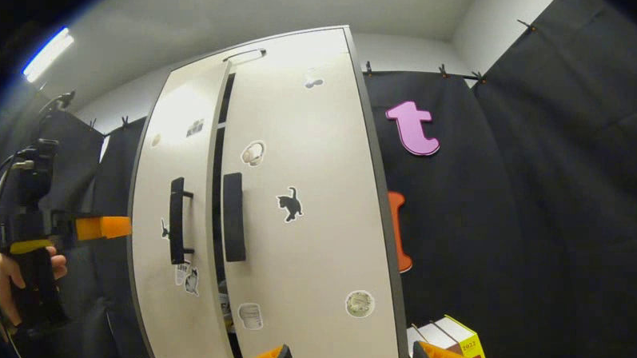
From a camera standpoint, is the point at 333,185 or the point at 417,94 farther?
the point at 417,94

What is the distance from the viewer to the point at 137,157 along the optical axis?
1.545 feet

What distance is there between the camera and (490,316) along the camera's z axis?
615mm

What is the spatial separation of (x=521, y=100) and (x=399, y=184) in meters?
0.653

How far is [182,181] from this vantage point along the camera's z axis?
12.94 inches

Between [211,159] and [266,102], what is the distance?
0.177 m

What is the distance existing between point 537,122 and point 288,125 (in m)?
0.858

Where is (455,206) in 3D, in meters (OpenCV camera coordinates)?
(0.478, 0.094, 0.804)

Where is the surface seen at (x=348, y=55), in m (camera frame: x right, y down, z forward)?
(0.057, -0.327, 0.526)

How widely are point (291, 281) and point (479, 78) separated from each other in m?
1.309

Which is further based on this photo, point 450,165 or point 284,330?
point 450,165

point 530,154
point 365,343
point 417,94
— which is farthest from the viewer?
point 417,94

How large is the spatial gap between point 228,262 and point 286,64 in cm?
47.6

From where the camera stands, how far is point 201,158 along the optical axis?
1.228 ft

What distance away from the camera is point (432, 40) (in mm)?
1692

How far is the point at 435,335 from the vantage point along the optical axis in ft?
1.084

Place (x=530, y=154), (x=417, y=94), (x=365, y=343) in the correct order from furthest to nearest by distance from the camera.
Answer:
1. (x=417, y=94)
2. (x=530, y=154)
3. (x=365, y=343)

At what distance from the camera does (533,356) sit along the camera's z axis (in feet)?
1.450

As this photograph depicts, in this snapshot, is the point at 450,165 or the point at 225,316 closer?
the point at 225,316

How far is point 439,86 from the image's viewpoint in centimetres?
103.9

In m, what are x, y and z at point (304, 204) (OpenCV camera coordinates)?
(-0.020, 0.043, 0.379)

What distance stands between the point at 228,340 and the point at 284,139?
14.55 inches

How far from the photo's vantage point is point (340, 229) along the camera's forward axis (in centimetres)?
36.1
